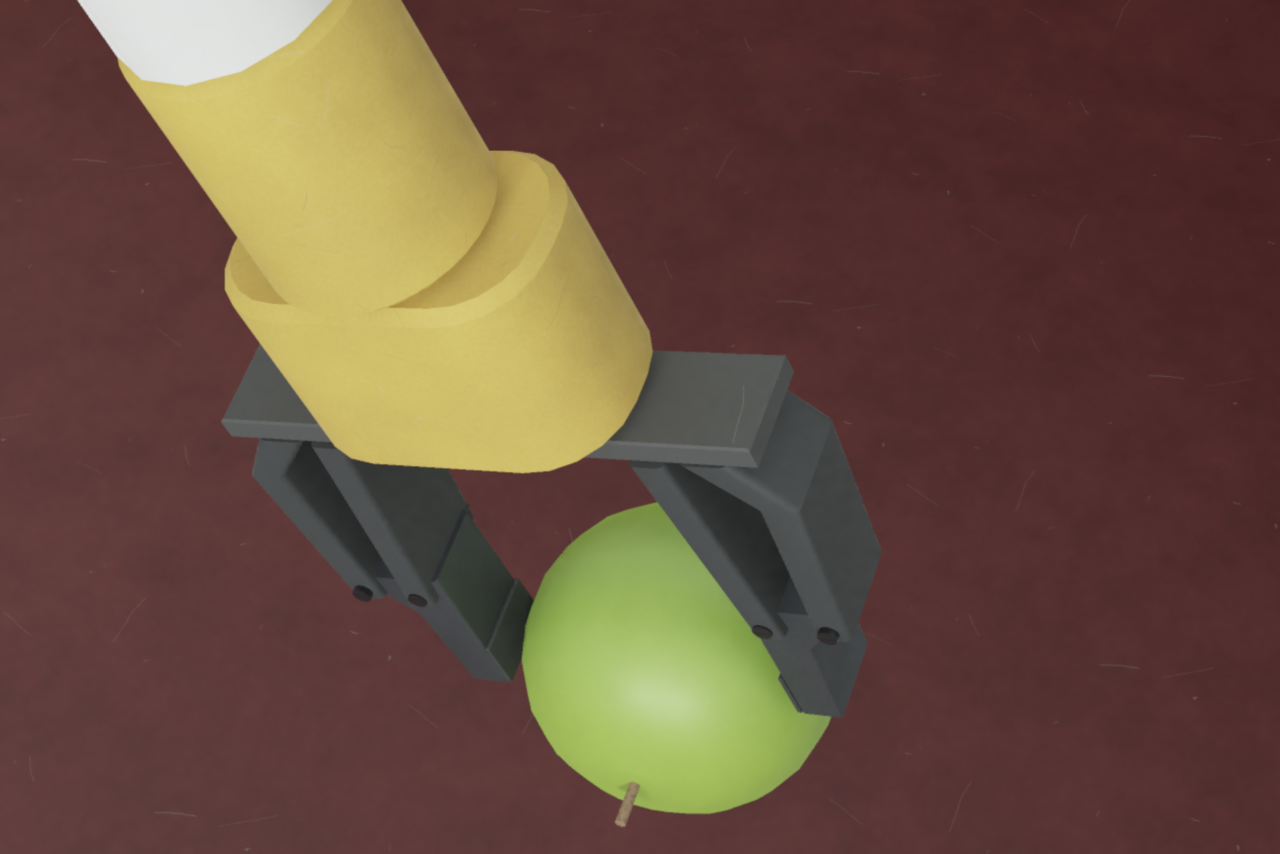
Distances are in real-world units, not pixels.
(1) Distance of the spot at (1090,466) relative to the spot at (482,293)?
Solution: approx 1.51 meters
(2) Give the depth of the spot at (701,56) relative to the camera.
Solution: Its depth is about 2.26 meters.
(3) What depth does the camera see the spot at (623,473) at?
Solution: About 1.94 meters.
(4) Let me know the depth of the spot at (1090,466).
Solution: Close to 1.96 meters.
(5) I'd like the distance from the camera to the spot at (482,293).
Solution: 0.50 meters or so.
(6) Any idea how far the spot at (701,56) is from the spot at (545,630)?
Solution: Somewhere around 1.68 meters.
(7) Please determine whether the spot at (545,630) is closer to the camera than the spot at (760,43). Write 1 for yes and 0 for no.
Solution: 1
